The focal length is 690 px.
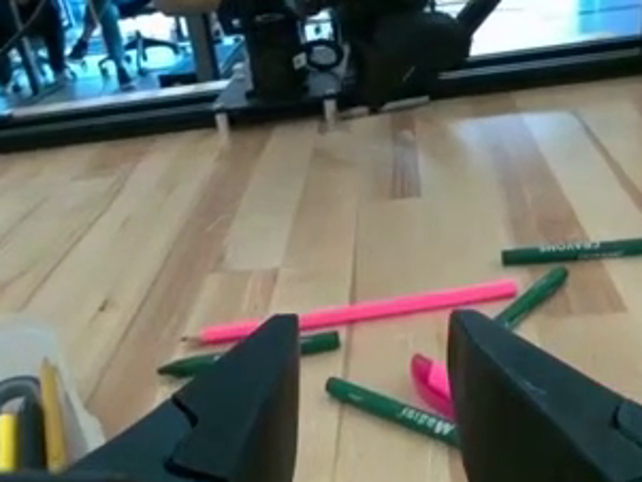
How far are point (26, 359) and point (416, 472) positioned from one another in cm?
18.8

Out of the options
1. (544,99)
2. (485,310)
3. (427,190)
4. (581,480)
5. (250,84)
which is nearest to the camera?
(581,480)

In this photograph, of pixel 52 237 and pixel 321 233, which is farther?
pixel 52 237

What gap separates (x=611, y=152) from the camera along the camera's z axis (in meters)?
0.49

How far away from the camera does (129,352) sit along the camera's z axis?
1.190 feet

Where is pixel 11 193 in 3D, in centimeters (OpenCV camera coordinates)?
(-27.6, -4.3, 61.1)

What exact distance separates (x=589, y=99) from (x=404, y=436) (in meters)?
0.42

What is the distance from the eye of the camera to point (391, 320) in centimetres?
35.8

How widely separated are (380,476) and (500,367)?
0.641 feet

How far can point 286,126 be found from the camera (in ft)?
2.18

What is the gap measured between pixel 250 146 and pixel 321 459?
0.40 metres

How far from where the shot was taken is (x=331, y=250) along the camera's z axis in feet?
1.42

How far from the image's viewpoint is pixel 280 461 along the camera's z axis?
8.5 centimetres

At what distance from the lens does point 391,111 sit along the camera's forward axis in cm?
65.8

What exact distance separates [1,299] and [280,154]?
25.8 centimetres

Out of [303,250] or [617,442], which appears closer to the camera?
[617,442]

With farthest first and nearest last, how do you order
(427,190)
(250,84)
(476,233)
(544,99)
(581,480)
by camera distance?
(250,84), (544,99), (427,190), (476,233), (581,480)

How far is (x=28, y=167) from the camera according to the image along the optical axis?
0.67 metres

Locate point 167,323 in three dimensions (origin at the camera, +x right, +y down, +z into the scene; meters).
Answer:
(-0.085, 0.045, 0.384)

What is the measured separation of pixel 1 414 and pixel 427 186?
314 mm

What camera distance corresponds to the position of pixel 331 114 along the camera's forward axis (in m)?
0.65

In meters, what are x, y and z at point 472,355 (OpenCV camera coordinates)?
(0.020, 0.015, 0.093)
